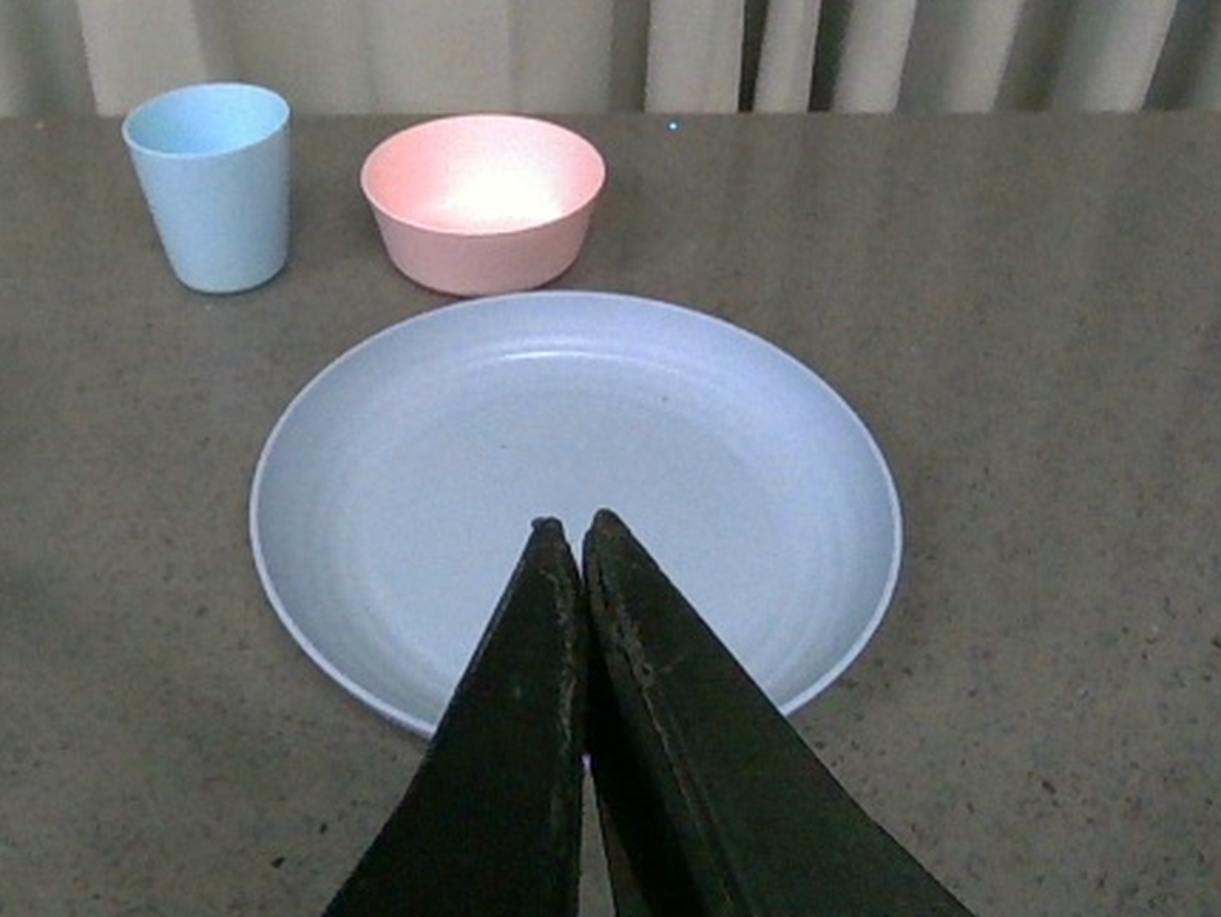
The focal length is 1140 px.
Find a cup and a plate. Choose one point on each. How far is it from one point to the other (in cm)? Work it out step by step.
Cup: at (183, 157), depth: about 49.0 cm
Plate: at (498, 413), depth: about 45.8 cm
Gap in the image plane: about 17.3 cm
Depth gap = 49.0 - 45.8 = 3.2 cm
Total distance = sqrt(gap in the image plane^2 + depth gap^2) = sqrt(17.3^2 + 3.2^2) = 17.6 cm
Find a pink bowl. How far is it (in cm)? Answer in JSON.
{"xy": [486, 194], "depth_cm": 59.9}
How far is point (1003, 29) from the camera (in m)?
0.684
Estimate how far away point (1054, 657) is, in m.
0.363
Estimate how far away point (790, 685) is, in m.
0.335
